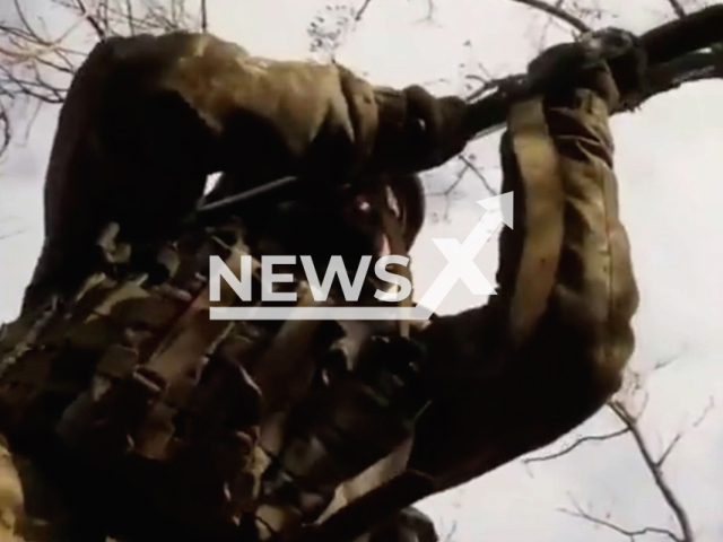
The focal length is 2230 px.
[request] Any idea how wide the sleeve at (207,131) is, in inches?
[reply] 6.4 in
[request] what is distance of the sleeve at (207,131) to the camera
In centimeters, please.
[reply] 220.7 cm
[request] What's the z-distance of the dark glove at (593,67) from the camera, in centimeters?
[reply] 220.9 cm
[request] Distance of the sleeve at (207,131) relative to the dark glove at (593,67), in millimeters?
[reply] 387 mm
